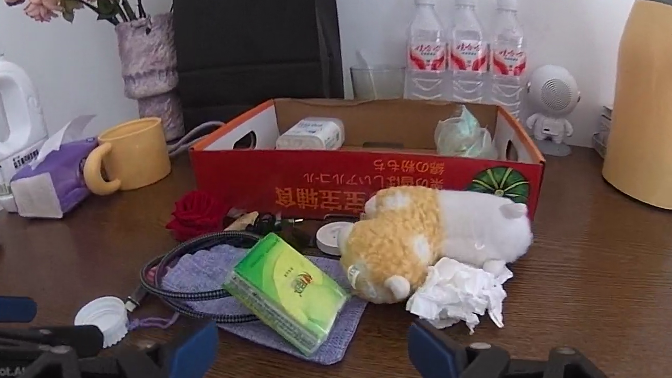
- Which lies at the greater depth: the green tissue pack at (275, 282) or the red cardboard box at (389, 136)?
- It would be the red cardboard box.
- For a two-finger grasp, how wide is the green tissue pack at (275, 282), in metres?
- Approximately 0.065 m.
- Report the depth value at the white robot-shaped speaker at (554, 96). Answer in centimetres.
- 46.1 cm or so.
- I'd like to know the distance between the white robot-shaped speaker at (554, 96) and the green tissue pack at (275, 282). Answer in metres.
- Close to 0.497 m.
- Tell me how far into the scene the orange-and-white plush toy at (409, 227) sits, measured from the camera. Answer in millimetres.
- I'd estimate 240 mm.
